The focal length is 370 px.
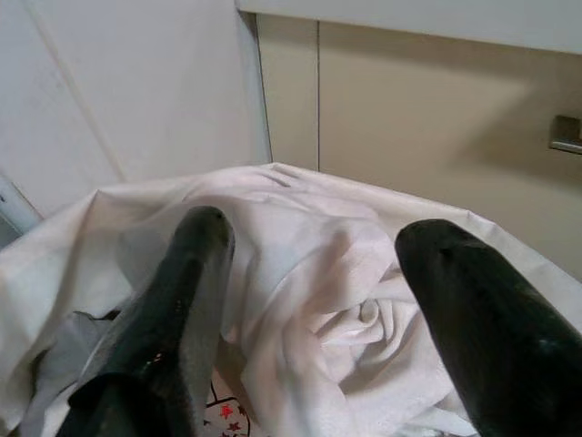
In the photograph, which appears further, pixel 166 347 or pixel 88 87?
pixel 88 87

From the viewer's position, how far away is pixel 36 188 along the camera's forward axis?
0.195 m

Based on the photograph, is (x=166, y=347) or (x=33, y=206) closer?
(x=166, y=347)

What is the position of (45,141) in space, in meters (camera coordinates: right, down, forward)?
(-0.128, -0.038, 0.192)

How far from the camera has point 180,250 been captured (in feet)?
0.251

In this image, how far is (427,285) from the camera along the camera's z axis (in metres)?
0.089

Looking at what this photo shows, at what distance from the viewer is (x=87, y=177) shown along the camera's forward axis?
219 millimetres

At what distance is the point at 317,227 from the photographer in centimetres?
16.0

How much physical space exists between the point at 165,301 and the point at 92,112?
0.615 ft

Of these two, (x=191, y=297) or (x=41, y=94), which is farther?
(x=41, y=94)

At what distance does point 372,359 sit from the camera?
153mm

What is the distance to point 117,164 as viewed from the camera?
0.771 feet

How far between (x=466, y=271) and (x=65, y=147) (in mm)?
210

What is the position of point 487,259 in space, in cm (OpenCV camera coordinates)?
(4.0, 0.9, 7.4)

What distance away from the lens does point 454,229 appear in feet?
0.294

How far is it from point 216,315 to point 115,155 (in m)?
0.187
